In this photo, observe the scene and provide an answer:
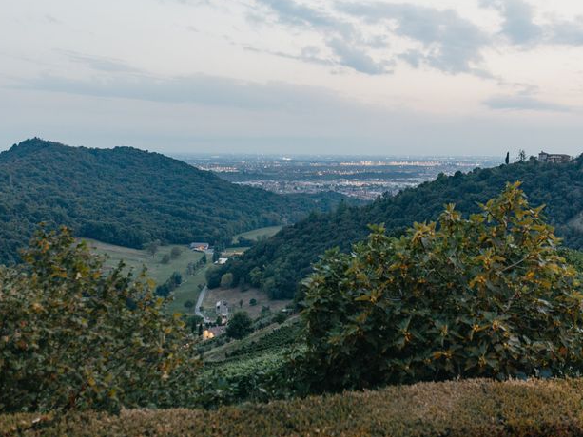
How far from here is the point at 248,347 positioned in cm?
3688

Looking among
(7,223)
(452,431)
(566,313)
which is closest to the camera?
(452,431)

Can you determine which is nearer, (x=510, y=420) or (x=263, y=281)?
(x=510, y=420)

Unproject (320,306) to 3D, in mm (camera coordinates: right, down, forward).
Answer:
(362, 1080, 5739)

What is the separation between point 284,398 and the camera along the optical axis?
5433 mm

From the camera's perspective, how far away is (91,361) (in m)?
4.98

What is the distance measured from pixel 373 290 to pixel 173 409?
242 cm

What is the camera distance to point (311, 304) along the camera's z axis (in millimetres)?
5689

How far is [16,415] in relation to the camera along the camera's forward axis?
390 cm

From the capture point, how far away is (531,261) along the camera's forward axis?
5495 mm

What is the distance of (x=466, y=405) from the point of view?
417 centimetres

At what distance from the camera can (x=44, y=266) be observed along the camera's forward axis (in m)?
5.70

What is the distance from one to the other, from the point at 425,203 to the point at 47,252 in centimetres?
7121

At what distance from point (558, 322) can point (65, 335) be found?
5428 millimetres

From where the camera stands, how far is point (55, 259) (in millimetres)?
5728

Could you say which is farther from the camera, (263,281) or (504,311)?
(263,281)

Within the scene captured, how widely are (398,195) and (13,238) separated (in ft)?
191

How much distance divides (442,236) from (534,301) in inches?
49.9

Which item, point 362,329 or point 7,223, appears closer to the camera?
point 362,329

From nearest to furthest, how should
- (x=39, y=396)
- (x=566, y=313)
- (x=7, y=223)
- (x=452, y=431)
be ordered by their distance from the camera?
1. (x=452, y=431)
2. (x=39, y=396)
3. (x=566, y=313)
4. (x=7, y=223)

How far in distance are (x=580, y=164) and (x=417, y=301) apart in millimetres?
86770

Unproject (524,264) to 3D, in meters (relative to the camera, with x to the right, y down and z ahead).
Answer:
(2.79, 0.55, 5.59)

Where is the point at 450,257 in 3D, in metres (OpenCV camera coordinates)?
(1.83, 0.46, 5.38)
